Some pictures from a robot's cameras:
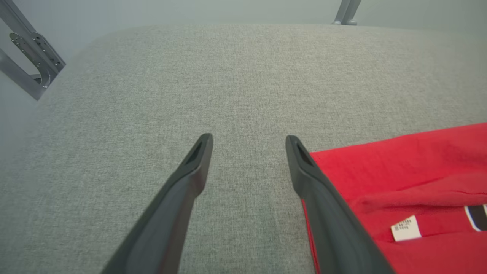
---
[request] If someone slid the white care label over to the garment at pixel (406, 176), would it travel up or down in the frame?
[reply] up
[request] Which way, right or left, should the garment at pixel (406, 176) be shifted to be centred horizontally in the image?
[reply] left
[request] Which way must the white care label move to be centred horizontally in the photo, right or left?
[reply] left
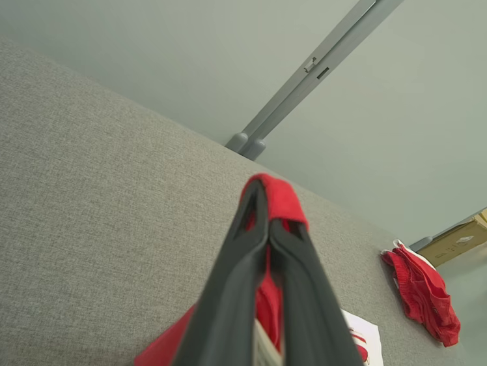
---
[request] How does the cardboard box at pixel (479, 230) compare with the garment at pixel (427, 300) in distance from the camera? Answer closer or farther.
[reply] farther
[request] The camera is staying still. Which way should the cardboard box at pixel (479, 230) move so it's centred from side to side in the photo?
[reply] left
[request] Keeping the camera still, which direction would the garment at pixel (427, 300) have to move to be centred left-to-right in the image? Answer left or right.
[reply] left
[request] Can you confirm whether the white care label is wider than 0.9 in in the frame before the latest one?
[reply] Nope
